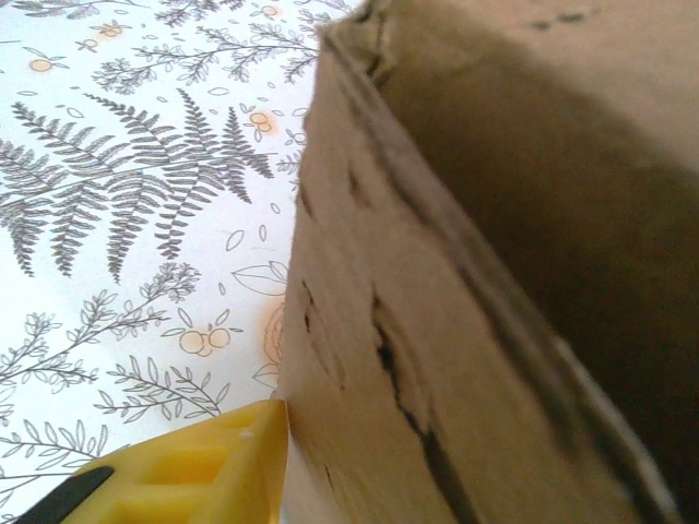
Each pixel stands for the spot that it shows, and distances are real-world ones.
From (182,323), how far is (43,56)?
6.22 inches

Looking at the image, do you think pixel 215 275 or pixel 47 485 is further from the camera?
pixel 215 275

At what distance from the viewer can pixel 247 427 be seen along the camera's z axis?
0.255 ft

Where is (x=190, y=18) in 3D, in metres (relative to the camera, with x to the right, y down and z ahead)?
(-0.097, -0.146, 0.251)

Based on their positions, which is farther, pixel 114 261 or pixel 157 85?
pixel 157 85

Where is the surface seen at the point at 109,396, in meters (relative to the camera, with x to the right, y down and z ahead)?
(-0.089, 0.049, 0.153)

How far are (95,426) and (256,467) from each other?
0.110m

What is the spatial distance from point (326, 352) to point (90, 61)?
226 millimetres

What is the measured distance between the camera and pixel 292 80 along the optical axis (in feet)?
0.822

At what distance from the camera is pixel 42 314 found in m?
0.159

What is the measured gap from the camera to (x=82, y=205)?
182 millimetres

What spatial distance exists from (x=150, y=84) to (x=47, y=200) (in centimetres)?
8.2

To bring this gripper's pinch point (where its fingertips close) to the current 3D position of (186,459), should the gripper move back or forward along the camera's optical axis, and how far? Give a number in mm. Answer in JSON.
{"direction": "back", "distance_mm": 21}

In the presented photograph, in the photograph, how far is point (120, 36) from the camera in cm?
22.9

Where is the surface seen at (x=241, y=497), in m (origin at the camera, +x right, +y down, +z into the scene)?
(-0.017, 0.035, 0.063)

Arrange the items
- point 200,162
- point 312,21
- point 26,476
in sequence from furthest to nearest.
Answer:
1. point 312,21
2. point 200,162
3. point 26,476

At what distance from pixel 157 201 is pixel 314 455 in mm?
146

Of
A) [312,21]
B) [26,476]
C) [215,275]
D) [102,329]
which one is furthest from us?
[312,21]

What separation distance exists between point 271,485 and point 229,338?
10.0cm

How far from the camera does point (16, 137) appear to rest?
187mm

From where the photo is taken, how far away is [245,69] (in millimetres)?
244

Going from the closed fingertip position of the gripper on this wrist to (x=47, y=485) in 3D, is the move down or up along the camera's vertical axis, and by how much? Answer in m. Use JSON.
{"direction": "down", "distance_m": 0.038}

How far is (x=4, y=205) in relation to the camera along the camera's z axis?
0.173m

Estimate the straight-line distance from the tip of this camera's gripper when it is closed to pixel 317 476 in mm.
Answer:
17

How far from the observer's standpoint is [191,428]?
0.077 m

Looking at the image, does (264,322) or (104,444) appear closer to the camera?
(104,444)

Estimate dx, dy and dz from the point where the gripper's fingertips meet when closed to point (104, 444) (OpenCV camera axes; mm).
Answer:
(-88, 29, 53)
